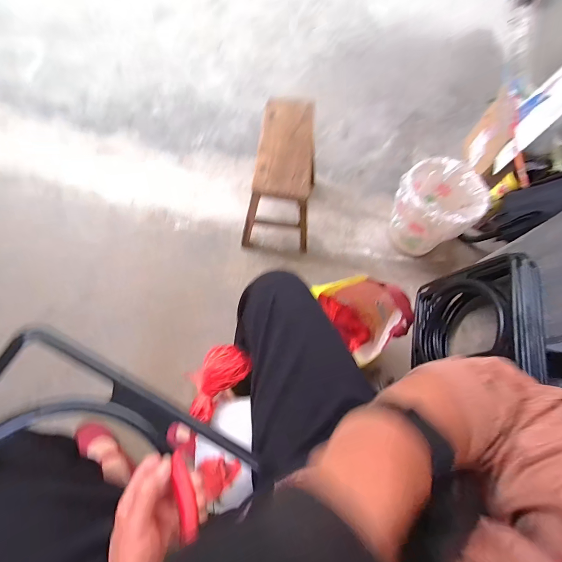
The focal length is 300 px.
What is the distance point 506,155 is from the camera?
0.83m

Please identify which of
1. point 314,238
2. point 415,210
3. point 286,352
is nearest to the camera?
point 286,352

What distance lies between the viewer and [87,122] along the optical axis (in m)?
1.16

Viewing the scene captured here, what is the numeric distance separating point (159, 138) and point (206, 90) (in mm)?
319

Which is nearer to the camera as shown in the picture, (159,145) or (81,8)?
(159,145)

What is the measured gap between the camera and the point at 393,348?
3.378 feet

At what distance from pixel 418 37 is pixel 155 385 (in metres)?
1.76

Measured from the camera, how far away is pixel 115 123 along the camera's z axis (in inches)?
45.81

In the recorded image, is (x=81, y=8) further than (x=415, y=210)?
Yes

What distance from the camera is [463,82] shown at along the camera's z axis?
1327 millimetres

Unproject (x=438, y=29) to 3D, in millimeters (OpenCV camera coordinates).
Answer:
(711, -1135, 1342)

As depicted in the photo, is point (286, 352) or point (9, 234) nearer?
point (286, 352)

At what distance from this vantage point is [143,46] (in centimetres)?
131.2

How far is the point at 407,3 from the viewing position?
143.1 cm

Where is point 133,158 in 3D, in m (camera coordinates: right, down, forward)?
(-0.547, -0.453, 1.101)

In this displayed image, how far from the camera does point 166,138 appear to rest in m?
1.15

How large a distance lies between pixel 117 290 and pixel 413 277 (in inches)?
36.34

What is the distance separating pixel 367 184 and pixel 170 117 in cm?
81.8

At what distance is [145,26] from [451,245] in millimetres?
1621

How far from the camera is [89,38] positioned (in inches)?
51.66

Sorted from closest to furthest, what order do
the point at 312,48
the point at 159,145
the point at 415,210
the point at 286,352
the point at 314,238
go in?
the point at 286,352 → the point at 415,210 → the point at 314,238 → the point at 159,145 → the point at 312,48

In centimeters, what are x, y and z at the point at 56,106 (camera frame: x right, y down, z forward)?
(-88.5, -69.0, 117.3)

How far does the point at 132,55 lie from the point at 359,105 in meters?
0.99
